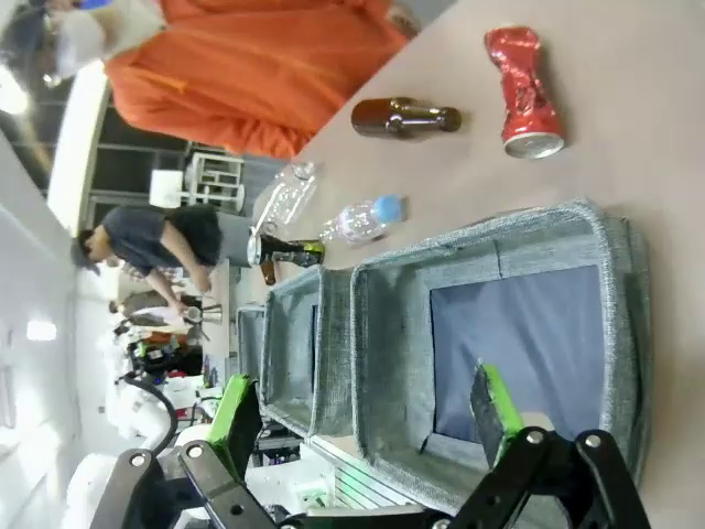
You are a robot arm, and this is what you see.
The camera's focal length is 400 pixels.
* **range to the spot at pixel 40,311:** 323.2 cm
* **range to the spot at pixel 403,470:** 35.2 cm
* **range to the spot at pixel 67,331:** 412.2 cm
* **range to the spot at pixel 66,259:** 426.7 cm
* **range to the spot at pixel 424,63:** 46.8 cm
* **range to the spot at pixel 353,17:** 75.0 cm
